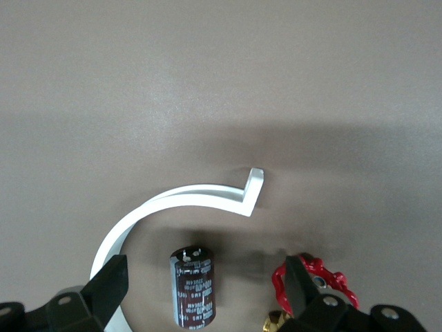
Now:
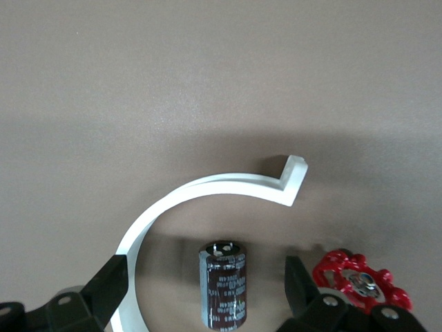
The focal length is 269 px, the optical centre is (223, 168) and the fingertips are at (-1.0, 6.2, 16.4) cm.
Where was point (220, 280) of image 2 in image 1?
[187, 283]
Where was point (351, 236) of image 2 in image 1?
[311, 241]
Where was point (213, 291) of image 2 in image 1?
[181, 293]
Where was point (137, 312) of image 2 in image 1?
[119, 311]
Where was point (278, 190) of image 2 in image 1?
[238, 202]
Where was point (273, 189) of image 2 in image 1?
[234, 201]
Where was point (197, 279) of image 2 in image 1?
[172, 280]
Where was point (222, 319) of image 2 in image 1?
[190, 319]
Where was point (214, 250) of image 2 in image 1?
[183, 256]
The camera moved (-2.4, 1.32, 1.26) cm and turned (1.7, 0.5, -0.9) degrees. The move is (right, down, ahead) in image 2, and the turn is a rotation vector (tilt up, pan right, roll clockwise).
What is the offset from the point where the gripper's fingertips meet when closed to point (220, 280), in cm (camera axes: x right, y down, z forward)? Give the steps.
In image 1: (187, 283)
Lens distortion: small
Corrected for the turn = (187, 283) rotated by (-1.7, -0.5, 0.9) degrees = (182, 292)
Parallax in x = 182 − 220 = -38 px
Pixels from centre = 182 − 223 = -41 px
Depth = (focal length × move right − pixels from centre × move ahead) ÷ parallax = (269 × (-2.4) − (-41) × 1.26) ÷ (-38) = (-645.6 − (-51.66)) ÷ (-38) = -593.94 ÷ (-38) = 15.6 cm
Right of the camera = (x − centre x) × depth ÷ focal length = (220 − 223) × 15.6 ÷ 269 = -0.2 cm
Down from the camera = (y − centre y) × depth ÷ focal length = (280 − 168) × 15.6 ÷ 269 = 6.5 cm
From the fingertips = (right, down, depth) − fingertips = (-0.2, 6.5, 15.6) − (-1.0, 6.2, 16.4) = (0.8, 0.3, -0.8) cm
Between the fingers? yes
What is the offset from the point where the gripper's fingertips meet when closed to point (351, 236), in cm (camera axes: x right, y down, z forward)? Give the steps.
In image 1: (311, 241)
Lens distortion: small
Corrected for the turn = (311, 241) rotated by (-1.7, -0.5, 0.9) degrees = (308, 251)
Parallax in x = 308 − 351 = -43 px
Pixels from centre = 308 − 223 = 85 px
Depth = (focal length × move right − pixels from centre × move ahead) ÷ parallax = (269 × (-2.4) − 85 × 1.26) ÷ (-43) = (-645.6 − 107.1) ÷ (-43) = -752.7 ÷ (-43) = 17.5 cm
Right of the camera = (x − centre x) × depth ÷ focal length = (351 − 223) × 17.5 ÷ 269 = 8.3 cm
Down from the camera = (y − centre y) × depth ÷ focal length = (236 − 168) × 17.5 ÷ 269 = 4.4 cm
From the fingertips = (right, down, depth) − fingertips = (8.3, 4.4, 17.5) − (-1.0, 6.2, 16.4) = (9.3, -1.8, 1.1) cm
Between the fingers? no
